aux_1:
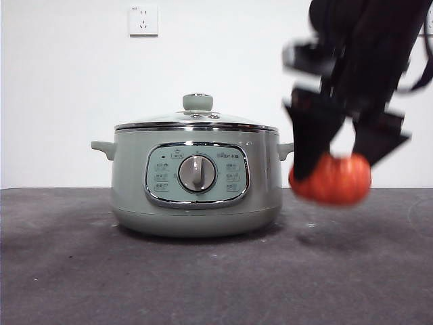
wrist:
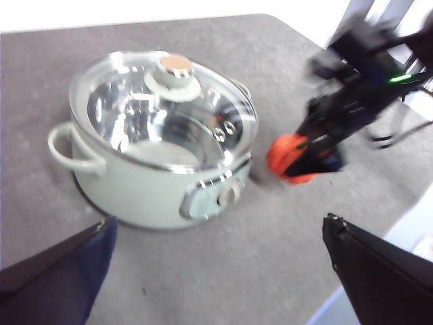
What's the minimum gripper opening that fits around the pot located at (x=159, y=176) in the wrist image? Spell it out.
twenty-three centimetres
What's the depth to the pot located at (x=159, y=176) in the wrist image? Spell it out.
thirty-three centimetres
